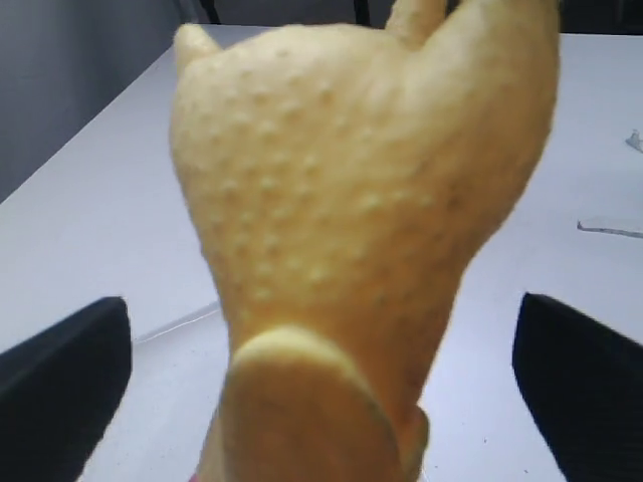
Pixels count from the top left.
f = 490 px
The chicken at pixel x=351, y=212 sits 0.078 m from the camera.
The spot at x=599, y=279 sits 0.401 m from the camera.
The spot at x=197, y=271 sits 0.462 m from the camera.
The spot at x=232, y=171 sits 0.083 m from the camera.
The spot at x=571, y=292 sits 0.396 m from the camera.
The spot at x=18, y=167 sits 0.707 m from the camera.
